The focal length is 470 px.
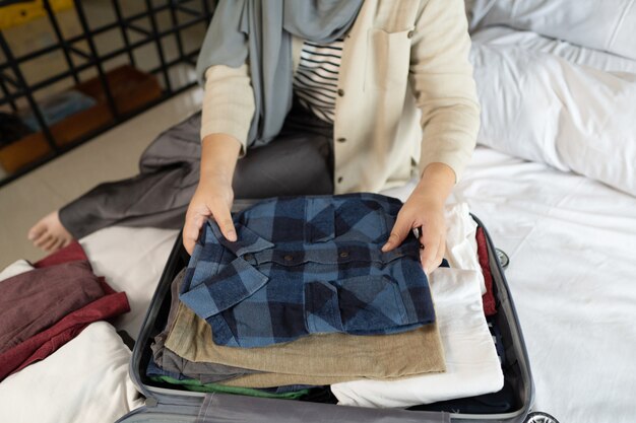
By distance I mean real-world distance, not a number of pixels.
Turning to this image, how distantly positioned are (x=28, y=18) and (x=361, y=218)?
7.06 ft

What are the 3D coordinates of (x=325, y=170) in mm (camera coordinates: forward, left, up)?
(1015, -17, 88)

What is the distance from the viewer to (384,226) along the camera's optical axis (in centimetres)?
70

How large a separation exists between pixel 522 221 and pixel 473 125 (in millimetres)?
258

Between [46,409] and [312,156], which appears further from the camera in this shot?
[312,156]

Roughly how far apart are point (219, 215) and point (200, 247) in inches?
2.4

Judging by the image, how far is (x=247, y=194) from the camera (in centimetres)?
98

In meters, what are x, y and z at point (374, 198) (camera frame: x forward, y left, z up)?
(0.76, -0.09, 0.02)

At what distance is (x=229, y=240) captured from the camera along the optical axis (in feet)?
2.25

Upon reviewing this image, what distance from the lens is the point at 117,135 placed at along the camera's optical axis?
192 cm

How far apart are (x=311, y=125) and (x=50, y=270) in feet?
1.96

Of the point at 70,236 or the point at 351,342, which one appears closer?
the point at 351,342

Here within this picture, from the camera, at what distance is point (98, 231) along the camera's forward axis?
3.43 feet

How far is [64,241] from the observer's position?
120 cm

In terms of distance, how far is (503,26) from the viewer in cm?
128

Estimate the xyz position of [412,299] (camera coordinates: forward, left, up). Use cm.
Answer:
(58, -12, -11)

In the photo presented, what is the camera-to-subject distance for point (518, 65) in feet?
3.48

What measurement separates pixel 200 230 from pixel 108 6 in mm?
2608

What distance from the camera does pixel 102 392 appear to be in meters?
0.66

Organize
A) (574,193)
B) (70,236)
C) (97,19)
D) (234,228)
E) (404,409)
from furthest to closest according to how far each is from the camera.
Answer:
(97,19), (70,236), (574,193), (234,228), (404,409)

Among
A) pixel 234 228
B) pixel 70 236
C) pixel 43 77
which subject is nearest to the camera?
pixel 234 228

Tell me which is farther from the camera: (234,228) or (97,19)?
(97,19)

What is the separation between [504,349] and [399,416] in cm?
20
